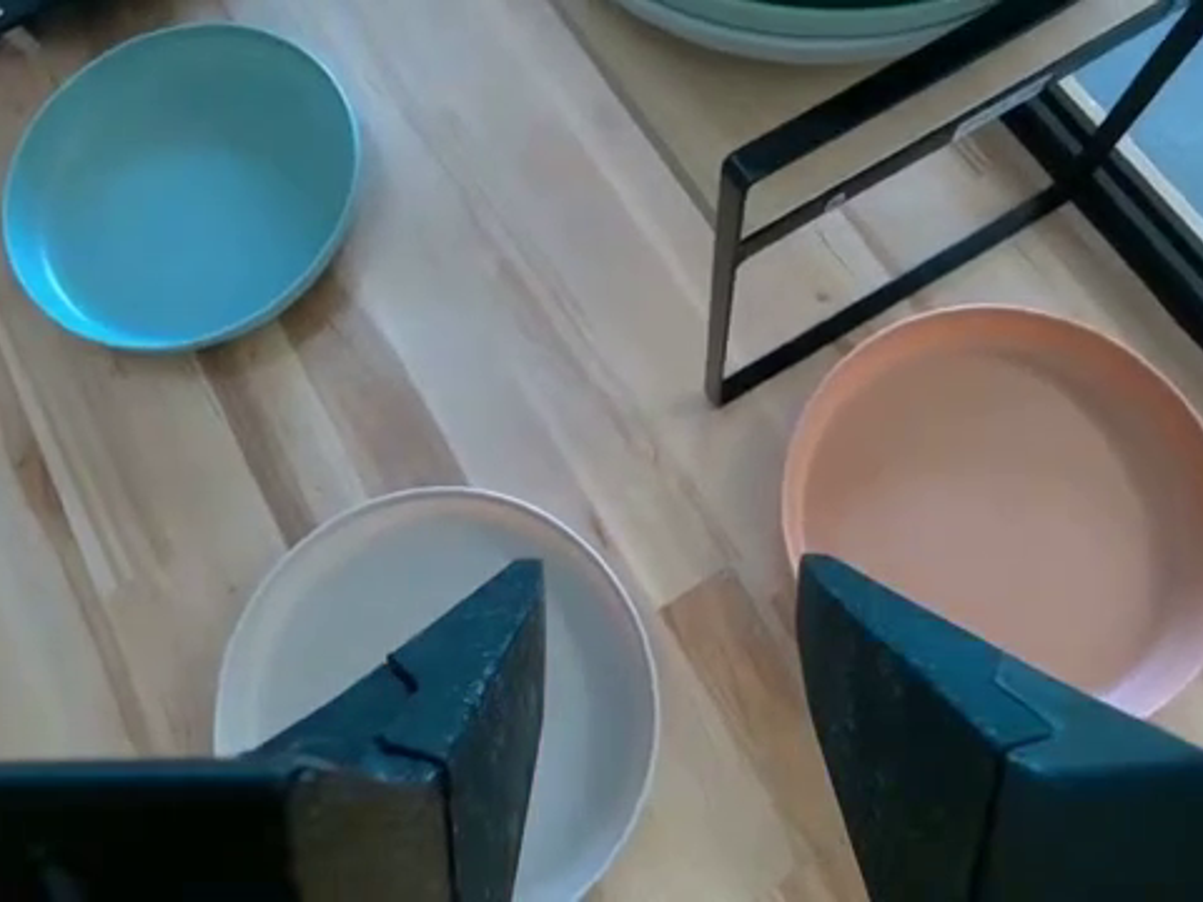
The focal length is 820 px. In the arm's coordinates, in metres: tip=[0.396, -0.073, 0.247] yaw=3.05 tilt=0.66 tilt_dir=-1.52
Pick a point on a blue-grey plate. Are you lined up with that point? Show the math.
Blue-grey plate: pixel (186, 166)
Going straight down, the gripper lands at: (686, 665)
Error right in the picture ≈ -0.260 m
Error up in the picture ≈ 0.256 m
Picture right, in the arm's axes = (cos(yaw), sin(yaw)) = (cos(3.05), sin(3.05)) = (-0.996, 0.091)
Picture up, in the arm's axes = (-sin(yaw), cos(yaw)) = (-0.091, -0.996)
Move = error right * picture right + error up * picture up = -0.260 * (-0.996, 0.091) + 0.256 * (-0.091, -0.996) = (0.236, -0.279) m
New position = tip + move = (0.396, -0.073) + (0.236, -0.279) = (0.632, -0.352) m
Length of the move = sqrt(0.236^2 + (-0.279)^2) = 0.365 m
Lined up (within 0.02 m)? 0.365 >= 0.02, so no
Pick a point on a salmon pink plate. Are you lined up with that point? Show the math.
Salmon pink plate: pixel (1011, 479)
Going straight down, the gripper lands at: (686, 665)
Error right in the picture ≈ 0.147 m
Error up in the picture ≈ 0.081 m
Picture right, in the arm's axes = (cos(yaw), sin(yaw)) = (cos(3.05), sin(3.05)) = (-0.996, 0.091)
Picture up, in the arm's axes = (-sin(yaw), cos(yaw)) = (-0.091, -0.996)
Move = error right * picture right + error up * picture up = 0.147 * (-0.996, 0.091) + 0.081 * (-0.091, -0.996) = (-0.154, -0.067) m
New position = tip + move = (0.396, -0.073) + (-0.154, -0.067) = (0.242, -0.140) m
Length of the move = sqrt((-0.154)^2 + (-0.067)^2) = 0.168 m
Lined up (within 0.02 m)? 0.168 >= 0.02, so no
